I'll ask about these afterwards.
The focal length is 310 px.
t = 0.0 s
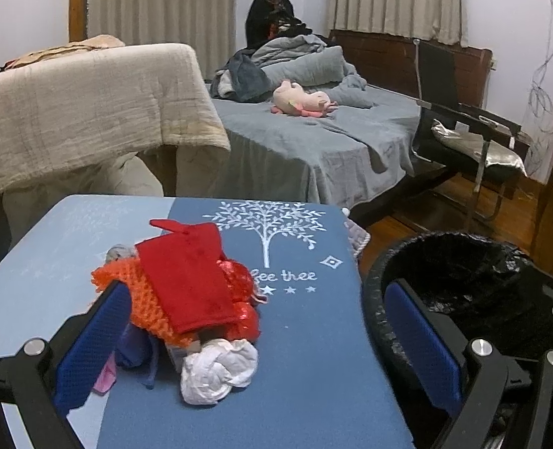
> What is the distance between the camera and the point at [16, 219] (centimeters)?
128.7
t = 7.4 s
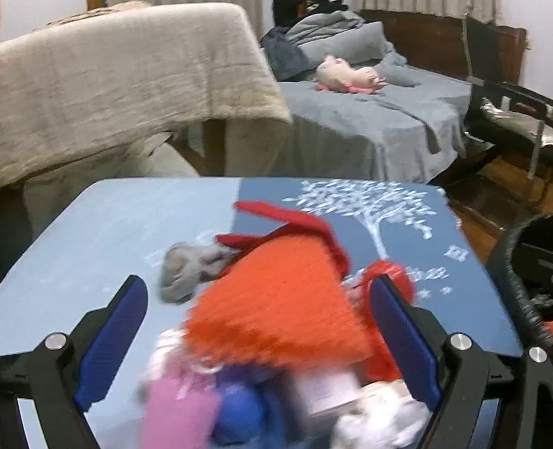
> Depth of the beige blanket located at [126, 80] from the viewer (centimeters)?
50.1
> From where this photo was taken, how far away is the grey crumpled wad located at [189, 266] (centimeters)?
26.2
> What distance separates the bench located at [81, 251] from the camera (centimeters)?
32.3
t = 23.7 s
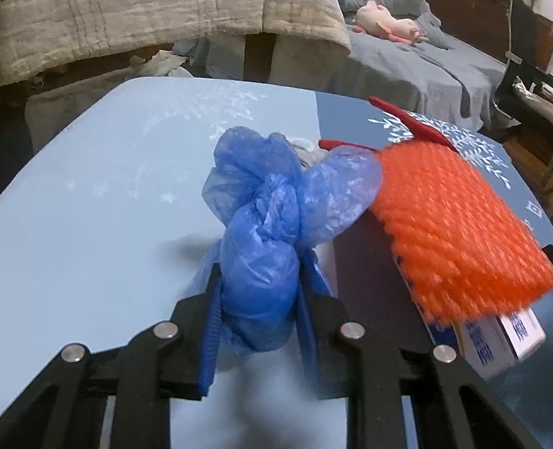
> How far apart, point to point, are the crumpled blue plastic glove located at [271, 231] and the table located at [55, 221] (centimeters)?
17.7
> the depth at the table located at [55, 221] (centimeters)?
18.4
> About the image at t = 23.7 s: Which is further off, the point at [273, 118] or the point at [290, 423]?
point at [273, 118]
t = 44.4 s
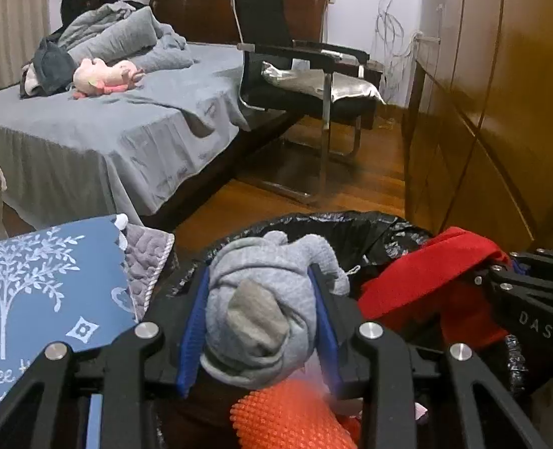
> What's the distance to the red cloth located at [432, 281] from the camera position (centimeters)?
15.7
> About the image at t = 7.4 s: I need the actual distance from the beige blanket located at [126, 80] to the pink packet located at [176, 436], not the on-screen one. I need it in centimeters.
58.9
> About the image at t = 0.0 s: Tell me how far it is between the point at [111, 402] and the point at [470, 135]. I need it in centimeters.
172.3
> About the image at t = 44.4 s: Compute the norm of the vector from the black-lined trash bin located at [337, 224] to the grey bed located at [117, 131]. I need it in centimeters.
68.2
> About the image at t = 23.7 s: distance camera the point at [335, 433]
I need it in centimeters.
12.0
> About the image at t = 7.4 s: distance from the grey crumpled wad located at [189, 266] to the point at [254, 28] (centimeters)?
297.8
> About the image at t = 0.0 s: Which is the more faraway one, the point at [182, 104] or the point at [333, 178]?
point at [333, 178]
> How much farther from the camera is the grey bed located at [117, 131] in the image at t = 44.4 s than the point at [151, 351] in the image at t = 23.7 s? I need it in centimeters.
66.5
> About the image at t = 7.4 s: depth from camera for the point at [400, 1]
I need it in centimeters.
220.0
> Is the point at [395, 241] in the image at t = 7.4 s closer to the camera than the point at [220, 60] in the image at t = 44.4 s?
Yes
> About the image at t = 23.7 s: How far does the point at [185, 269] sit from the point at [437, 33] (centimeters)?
184.4
